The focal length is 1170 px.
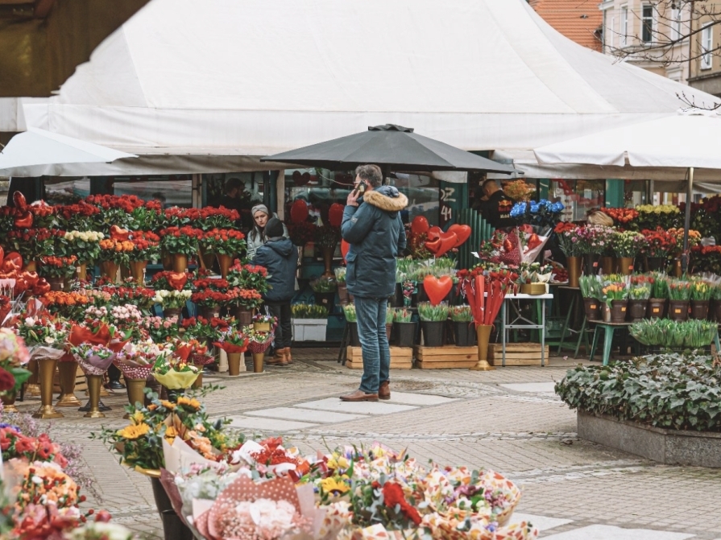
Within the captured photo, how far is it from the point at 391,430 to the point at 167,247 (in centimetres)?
421

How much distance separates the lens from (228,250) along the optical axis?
12.8m

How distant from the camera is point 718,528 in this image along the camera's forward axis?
19.9 feet

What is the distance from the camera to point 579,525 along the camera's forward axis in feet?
20.0

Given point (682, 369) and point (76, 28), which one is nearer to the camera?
point (76, 28)

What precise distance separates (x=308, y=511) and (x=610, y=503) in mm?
3127

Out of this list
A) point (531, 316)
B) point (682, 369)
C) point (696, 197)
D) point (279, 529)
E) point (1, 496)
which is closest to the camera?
point (1, 496)

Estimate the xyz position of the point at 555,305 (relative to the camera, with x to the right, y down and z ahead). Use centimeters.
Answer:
(258, 47, 1559)

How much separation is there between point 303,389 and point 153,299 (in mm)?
1734

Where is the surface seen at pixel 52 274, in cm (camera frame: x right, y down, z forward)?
(-267, 4, 1008)

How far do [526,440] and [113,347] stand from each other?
3339mm

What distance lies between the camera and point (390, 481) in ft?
14.3

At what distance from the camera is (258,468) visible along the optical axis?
464 centimetres

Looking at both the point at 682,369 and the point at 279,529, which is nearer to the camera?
the point at 279,529

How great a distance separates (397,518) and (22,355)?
5.12ft

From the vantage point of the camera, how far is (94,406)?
966cm

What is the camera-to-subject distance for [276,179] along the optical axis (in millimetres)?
15704

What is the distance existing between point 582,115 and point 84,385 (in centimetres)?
763

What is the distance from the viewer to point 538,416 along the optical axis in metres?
10.0

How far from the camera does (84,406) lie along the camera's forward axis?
32.5ft

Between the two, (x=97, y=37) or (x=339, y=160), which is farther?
(x=339, y=160)

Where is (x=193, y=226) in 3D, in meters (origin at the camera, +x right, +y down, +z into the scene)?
(-1.81, -0.47, 12.64)

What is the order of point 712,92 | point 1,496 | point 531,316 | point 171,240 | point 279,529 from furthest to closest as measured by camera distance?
point 712,92
point 531,316
point 171,240
point 279,529
point 1,496
